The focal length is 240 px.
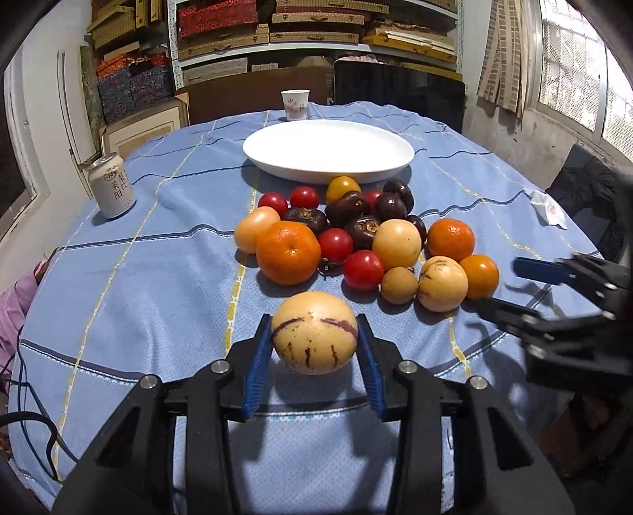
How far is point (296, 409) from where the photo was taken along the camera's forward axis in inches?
4.69

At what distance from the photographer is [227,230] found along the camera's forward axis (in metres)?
0.24

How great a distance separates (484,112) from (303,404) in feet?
6.49

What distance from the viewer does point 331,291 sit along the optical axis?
18.2 cm

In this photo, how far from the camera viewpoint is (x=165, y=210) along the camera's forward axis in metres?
0.28

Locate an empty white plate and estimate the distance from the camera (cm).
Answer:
(328,152), 36.6 cm

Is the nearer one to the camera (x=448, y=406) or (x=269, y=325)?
(x=448, y=406)

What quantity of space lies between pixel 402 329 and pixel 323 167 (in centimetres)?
25.0

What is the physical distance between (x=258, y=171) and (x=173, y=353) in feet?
0.91

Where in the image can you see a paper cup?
(294, 103)

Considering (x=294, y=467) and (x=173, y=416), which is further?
(x=294, y=467)

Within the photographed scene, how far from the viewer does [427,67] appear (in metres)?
1.10

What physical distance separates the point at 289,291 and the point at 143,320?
0.405 ft

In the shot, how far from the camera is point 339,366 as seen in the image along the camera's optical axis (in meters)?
0.10

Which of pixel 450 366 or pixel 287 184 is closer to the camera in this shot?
pixel 450 366

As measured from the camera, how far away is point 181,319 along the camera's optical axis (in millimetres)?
162

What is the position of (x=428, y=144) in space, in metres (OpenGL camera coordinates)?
(0.252, 0.255, -0.442)

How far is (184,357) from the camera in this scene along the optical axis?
5.50 inches

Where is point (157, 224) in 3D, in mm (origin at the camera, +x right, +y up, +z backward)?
(-192, 45, -255)

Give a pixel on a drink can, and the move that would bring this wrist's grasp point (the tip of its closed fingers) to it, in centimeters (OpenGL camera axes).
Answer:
(112, 185), offset (-28.5, 14.2, -11.7)
